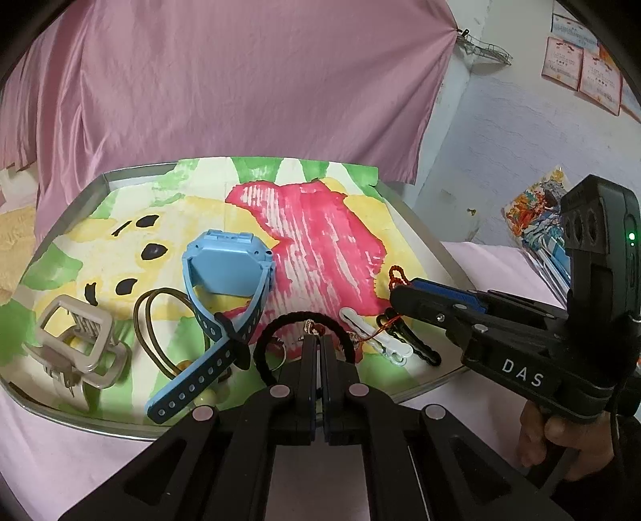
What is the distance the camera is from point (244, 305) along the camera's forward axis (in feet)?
0.504

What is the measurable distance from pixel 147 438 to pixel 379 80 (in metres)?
1.078

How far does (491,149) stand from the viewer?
0.807 m

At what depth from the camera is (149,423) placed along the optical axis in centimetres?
8.7

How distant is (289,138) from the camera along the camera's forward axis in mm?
772

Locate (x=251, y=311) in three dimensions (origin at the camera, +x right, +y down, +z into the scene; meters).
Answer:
(-0.029, 0.015, 0.109)

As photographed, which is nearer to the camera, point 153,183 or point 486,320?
point 486,320

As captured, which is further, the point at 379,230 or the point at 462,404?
the point at 379,230

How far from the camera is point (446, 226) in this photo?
3.798 ft

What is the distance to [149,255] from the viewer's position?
0.161 metres

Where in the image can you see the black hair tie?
(281, 333)

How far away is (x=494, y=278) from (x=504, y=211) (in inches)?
32.76

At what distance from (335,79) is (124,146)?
73.3 cm

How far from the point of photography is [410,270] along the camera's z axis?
22.1 cm

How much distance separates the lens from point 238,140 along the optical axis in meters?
0.711

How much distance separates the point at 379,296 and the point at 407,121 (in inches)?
39.77

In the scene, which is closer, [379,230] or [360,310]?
[360,310]

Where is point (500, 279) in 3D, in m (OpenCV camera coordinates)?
(0.254, 0.000, 0.271)
